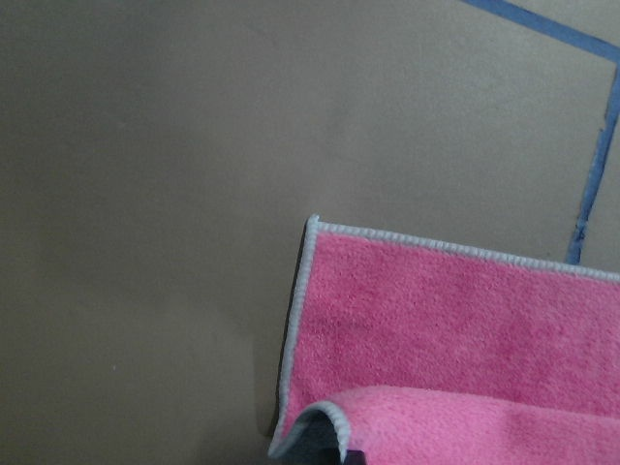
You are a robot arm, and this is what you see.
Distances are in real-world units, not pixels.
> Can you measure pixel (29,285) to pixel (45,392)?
Somewhere around 55mm.
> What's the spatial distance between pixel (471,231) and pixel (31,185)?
The distance is about 237mm.
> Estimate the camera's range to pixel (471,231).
254mm, roughly.
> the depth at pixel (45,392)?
Its depth is about 227mm.
